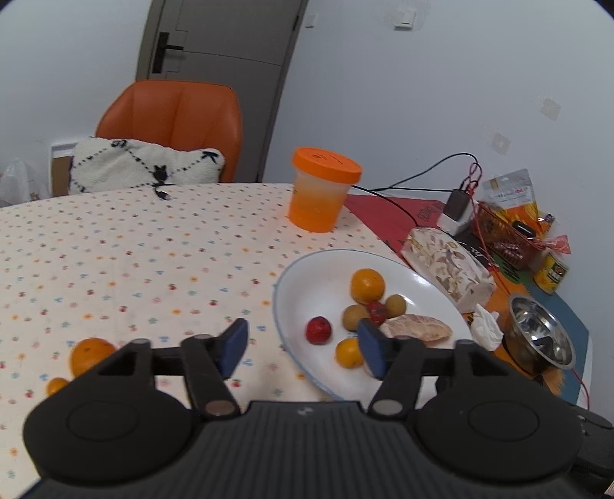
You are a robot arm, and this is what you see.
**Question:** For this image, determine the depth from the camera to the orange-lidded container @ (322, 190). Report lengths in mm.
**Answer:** It's roughly 387 mm from the lens.

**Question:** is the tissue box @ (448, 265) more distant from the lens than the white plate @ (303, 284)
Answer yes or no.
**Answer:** yes

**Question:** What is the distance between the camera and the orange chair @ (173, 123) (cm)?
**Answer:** The orange chair @ (173, 123) sits about 75.2 cm away.

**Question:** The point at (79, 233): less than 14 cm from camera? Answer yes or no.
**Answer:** no

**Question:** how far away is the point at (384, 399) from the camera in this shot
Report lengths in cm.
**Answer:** The depth is 6.4 cm.

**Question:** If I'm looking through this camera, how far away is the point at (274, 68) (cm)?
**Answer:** The depth is 144.4 cm.

